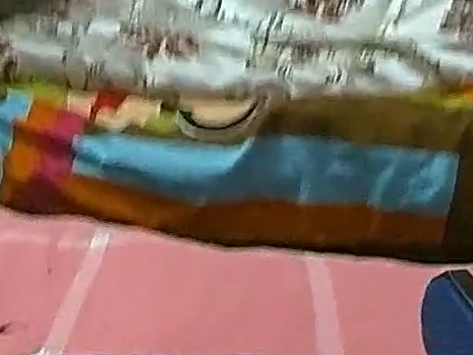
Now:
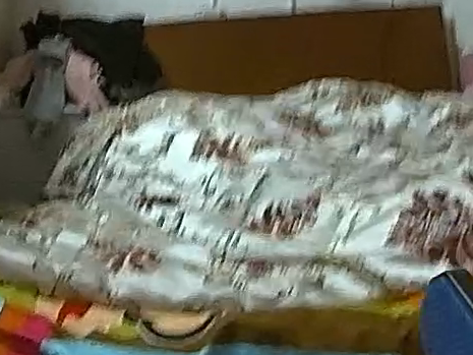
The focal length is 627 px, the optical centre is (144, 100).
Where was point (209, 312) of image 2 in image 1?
[252, 99]
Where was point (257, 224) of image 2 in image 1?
[301, 5]
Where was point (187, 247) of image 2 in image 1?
[227, 31]
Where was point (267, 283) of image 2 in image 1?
[313, 68]
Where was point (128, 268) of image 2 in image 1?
[165, 54]
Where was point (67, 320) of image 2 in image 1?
[101, 115]
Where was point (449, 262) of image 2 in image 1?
out of view
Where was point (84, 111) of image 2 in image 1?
out of view
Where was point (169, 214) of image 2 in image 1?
out of view
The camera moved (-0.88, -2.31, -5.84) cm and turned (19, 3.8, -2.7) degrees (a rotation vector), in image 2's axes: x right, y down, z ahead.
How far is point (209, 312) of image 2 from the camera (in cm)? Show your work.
Match in image 1: (252, 99)
Lens distortion: too large to triangulate
Depth by eye ~ 67.9 cm
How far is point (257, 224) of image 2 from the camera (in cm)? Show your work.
Match in image 1: (301, 5)
Lens distortion: too large to triangulate
Depth by eye ~ 96.6 cm
